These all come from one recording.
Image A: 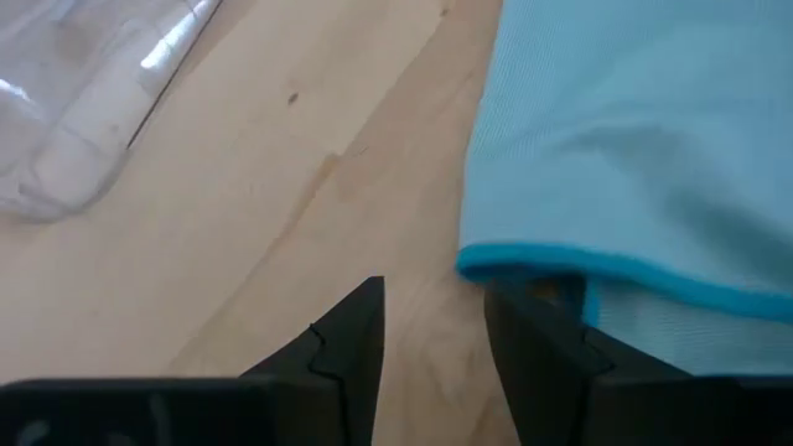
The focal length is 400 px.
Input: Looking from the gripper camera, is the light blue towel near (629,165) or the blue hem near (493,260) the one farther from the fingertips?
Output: The light blue towel.
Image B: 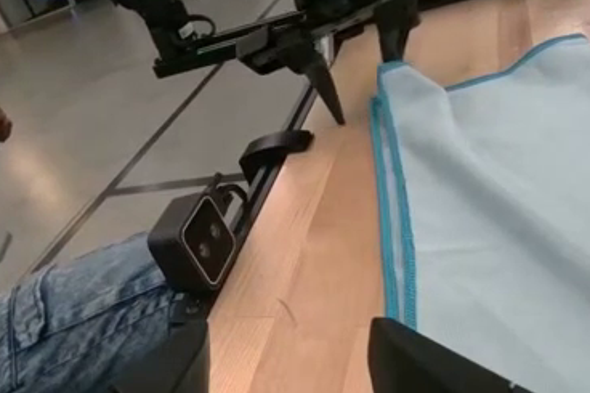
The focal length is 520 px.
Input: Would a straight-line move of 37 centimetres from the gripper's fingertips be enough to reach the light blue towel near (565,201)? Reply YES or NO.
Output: YES.
